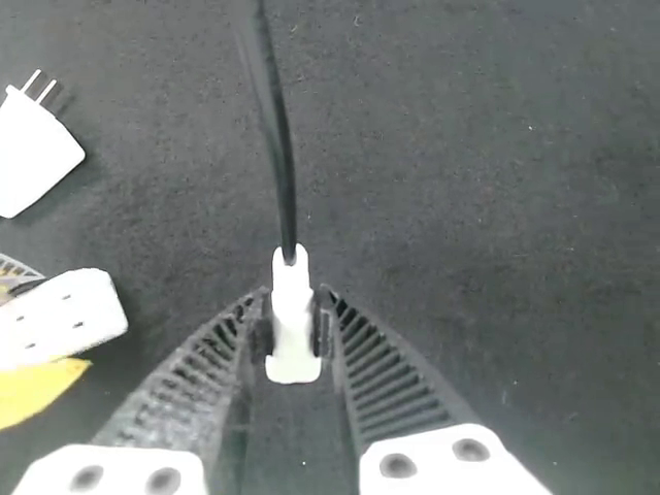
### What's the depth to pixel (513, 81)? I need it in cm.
21.0 cm

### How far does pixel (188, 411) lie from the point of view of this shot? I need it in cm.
8.6 cm

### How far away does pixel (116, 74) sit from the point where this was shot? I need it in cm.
23.9 cm

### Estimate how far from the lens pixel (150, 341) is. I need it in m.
0.197 m

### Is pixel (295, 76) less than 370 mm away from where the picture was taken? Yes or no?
yes

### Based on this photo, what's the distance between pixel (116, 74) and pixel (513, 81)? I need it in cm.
19.2 cm

